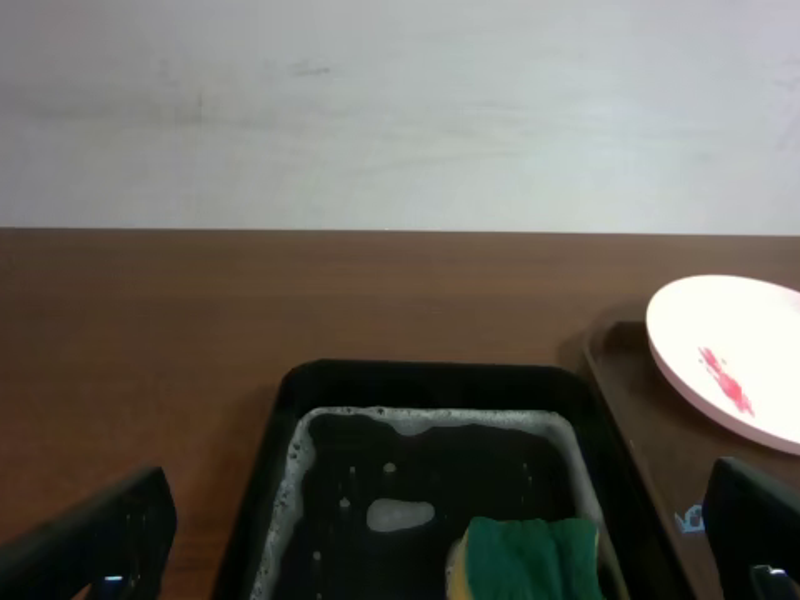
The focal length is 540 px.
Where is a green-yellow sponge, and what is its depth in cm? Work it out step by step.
Location: (520, 559)
Endpoints: (454, 558), (595, 558)
Size in pixels = 595 − 454 = 141 px
Real size ≈ 6.4 cm
Distance from the camera = focal length × real size ÷ size in pixels = 540 × 6.4 ÷ 141 = 24.5 cm
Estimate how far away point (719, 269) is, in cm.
59.6
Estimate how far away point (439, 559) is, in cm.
26.6
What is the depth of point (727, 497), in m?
0.09
